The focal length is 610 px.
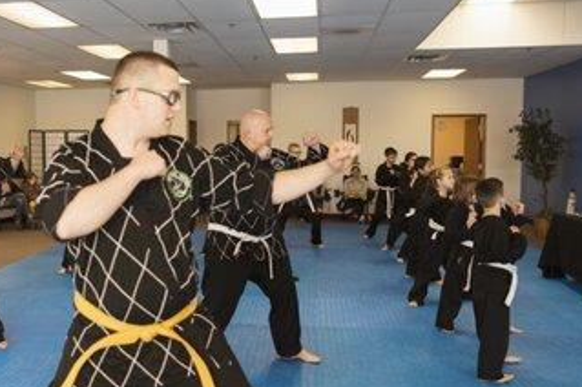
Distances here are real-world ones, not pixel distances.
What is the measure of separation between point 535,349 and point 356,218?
7.48 meters

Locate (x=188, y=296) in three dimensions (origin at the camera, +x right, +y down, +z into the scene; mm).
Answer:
(-280, 281, 1623)

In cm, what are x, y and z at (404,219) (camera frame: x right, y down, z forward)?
(136, 33, 775)

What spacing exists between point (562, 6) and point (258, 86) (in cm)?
647

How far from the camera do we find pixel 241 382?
167cm

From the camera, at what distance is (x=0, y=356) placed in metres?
3.54

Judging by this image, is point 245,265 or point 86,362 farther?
point 245,265

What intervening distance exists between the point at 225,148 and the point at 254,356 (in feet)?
4.35

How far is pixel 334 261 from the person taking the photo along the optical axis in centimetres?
719

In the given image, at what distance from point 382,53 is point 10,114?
7.29 m

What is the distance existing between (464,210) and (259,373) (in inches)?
73.9

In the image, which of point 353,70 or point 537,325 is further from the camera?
point 353,70

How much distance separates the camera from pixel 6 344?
147 inches

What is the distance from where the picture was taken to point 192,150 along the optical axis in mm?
1704

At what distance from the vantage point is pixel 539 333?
15.0 feet

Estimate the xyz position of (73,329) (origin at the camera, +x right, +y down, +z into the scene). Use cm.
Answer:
(-59, 37, 158)

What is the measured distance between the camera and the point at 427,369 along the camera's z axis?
3681 millimetres

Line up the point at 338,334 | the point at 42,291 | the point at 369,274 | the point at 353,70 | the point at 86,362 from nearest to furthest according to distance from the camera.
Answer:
1. the point at 86,362
2. the point at 338,334
3. the point at 42,291
4. the point at 369,274
5. the point at 353,70

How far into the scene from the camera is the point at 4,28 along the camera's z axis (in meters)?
6.21

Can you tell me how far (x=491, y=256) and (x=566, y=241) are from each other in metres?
3.14

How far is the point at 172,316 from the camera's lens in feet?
5.17

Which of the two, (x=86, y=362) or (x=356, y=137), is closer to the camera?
(x=86, y=362)

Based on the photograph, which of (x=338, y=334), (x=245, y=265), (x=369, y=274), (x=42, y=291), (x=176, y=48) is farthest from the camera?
(x=176, y=48)
